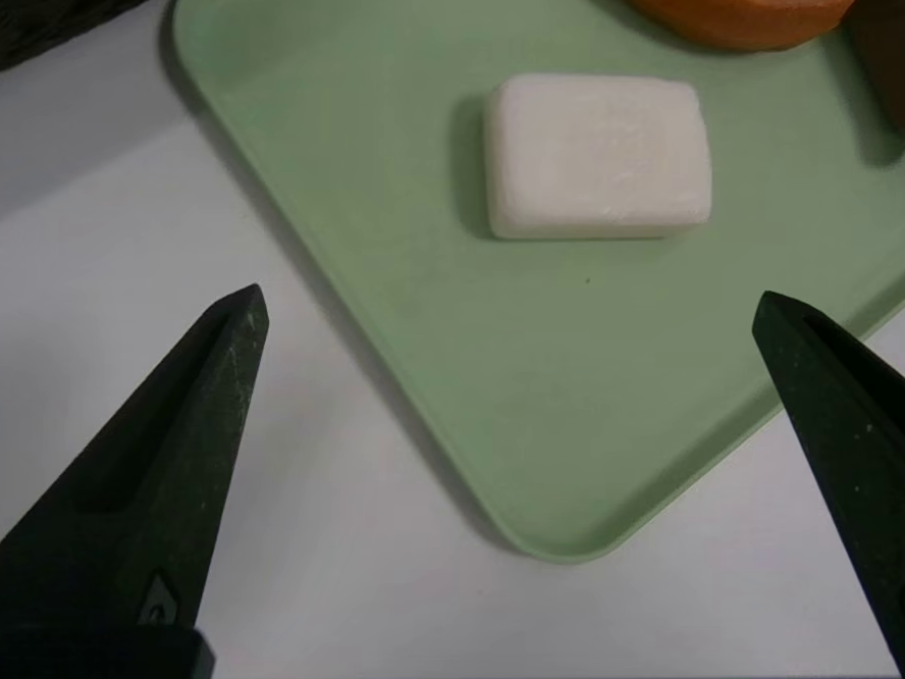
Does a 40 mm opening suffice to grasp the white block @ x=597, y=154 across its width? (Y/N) N
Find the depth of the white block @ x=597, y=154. Roughly 24.8 cm.
